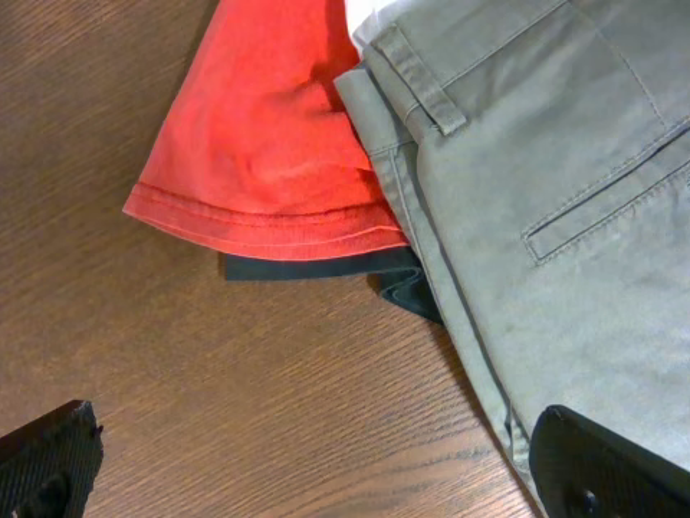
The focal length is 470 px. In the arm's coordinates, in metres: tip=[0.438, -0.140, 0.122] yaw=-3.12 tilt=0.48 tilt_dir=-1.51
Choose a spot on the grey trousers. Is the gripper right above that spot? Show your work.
Grey trousers: pixel (567, 121)
Where the gripper would land: (321, 342)
Offset right in the image: about 0.098 m
Offset up in the image: about 0.094 m
Image right, in the arm's axes = (cos(yaw), sin(yaw)) = (cos(-3.12), sin(-3.12)) = (-1.000, -0.022)
Image up, in the arm's axes = (-sin(yaw), cos(yaw)) = (0.022, -1.000)
Move = offset right * image right + offset up * image up = 0.098 * (-1.000, -0.022) + 0.094 * (0.022, -1.000) = (-0.096, -0.096) m
New position = tip + move = (0.438, -0.140) + (-0.096, -0.096) = (0.342, -0.236) m
Distance to move = sqrt((-0.096)^2 + (-0.096)^2) = 0.136 m
Lined up (within 0.02 m)? 0.136 >= 0.02, so no
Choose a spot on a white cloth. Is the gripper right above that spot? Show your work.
White cloth: pixel (362, 28)
Where the gripper would land: (321, 342)
Offset right in the image: about 0.018 m
Offset up in the image: about 0.139 m
Image right, in the arm's axes = (cos(yaw), sin(yaw)) = (cos(-3.12), sin(-3.12)) = (-1.000, -0.022)
Image up, in the arm's axes = (-sin(yaw), cos(yaw)) = (0.022, -1.000)
Move = offset right * image right + offset up * image up = 0.018 * (-1.000, -0.022) + 0.139 * (0.022, -1.000) = (-0.015, -0.139) m
New position = tip + move = (0.438, -0.140) + (-0.015, -0.139) = (0.423, -0.279) m
Distance to move = sqrt((-0.015)^2 + (-0.139)^2) = 0.140 m
Lined up (within 0.02 m)? 0.140 >= 0.02, so no
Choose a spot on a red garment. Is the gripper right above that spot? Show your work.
Red garment: pixel (256, 186)
Where the gripper would land: (321, 342)
Offset right in the image: about -0.030 m
Offset up in the image: about 0.073 m
Image right, in the arm's axes = (cos(yaw), sin(yaw)) = (cos(-3.12), sin(-3.12)) = (-1.000, -0.022)
Image up, in the arm's axes = (-sin(yaw), cos(yaw)) = (0.022, -1.000)
Move = offset right * image right + offset up * image up = -0.030 * (-1.000, -0.022) + 0.073 * (0.022, -1.000) = (0.032, -0.072) m
New position = tip + move = (0.438, -0.140) + (0.032, -0.072) = (0.470, -0.212) m
Distance to move = sqrt(0.032^2 + (-0.072)^2) = 0.079 m
Lined up (within 0.02 m)? 0.079 >= 0.02, so no
